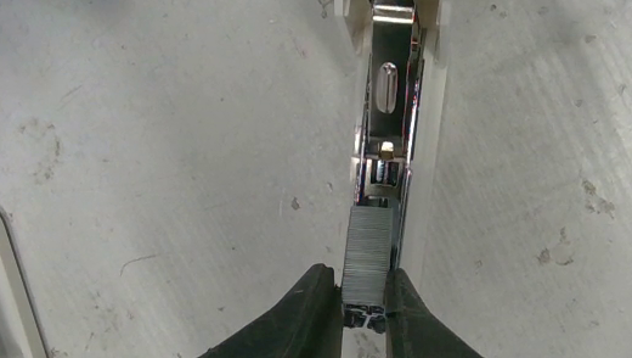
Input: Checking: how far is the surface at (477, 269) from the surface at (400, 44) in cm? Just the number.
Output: 8.7
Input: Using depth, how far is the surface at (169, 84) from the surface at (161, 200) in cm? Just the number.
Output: 4.3
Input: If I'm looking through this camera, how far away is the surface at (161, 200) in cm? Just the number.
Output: 20.9
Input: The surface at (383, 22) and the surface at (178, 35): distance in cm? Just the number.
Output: 9.3
